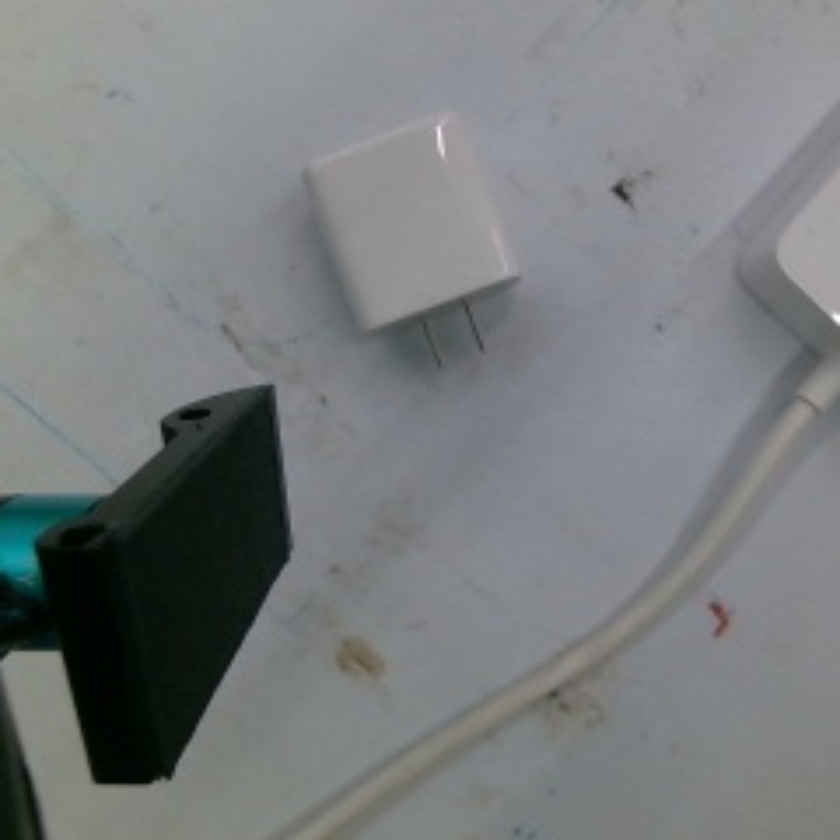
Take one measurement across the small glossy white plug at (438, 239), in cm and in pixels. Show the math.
Actual size: about 4.3 cm
Edges: (341, 274), (493, 220)
Size in pixels = sqrt((493 - 341)^2 + (274 - 220)^2) = 161 px
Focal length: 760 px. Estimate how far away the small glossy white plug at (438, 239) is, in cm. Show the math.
Distance from the camera = focal length * actual size / size in pixels = 760 * 4.3 / 161 = 20.3 cm
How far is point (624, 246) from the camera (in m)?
0.232
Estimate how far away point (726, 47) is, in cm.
23.2
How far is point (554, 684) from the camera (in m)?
0.232
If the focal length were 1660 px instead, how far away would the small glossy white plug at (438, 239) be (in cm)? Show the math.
Distance from the camera = focal length * actual size / size in pixels = 1660 * 4.3 / 161 = 44.3 cm
